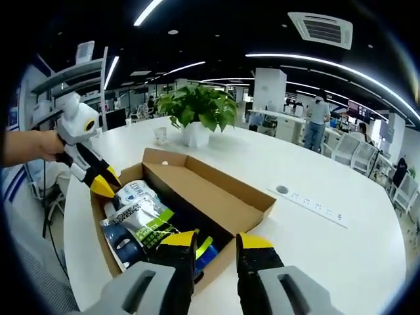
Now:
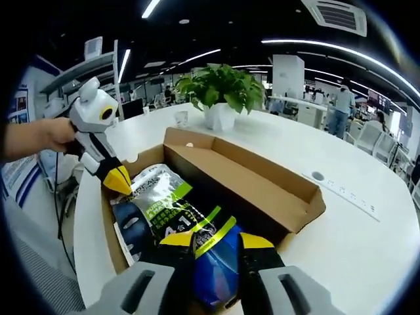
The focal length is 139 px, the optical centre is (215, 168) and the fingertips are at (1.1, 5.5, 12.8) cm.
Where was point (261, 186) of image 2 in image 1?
[223, 201]
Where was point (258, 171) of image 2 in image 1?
[225, 188]
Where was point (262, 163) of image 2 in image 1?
[228, 180]
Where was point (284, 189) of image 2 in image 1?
[246, 203]
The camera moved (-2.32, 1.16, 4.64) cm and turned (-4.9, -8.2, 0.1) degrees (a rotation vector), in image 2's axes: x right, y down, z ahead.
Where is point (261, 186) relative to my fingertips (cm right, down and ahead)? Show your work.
Match in image 1: (223, 201)
Lens distortion: too large to triangulate
Estimated depth ≈ 21.9 cm
Right of the camera ≈ 7.5 cm
Down from the camera ≈ 3.0 cm
Offset = (right, down, depth) - fingertips = (7.5, 3.0, 21.9) - (1.1, 5.5, 12.8) = (6.4, -2.5, 9.1) cm
Would the fingertips close on that exact spot? no
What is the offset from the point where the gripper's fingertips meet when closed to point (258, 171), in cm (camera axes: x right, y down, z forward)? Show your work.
Match in image 1: (225, 188)
Lens distortion: too large to triangulate
Estimated depth ≈ 29.8 cm
Right of the camera ≈ 9.4 cm
Down from the camera ≈ 0.7 cm
Offset = (right, down, depth) - fingertips = (9.4, 0.7, 29.8) - (1.1, 5.5, 12.8) = (8.3, -4.8, 17.0) cm
Would the fingertips close on that exact spot? no
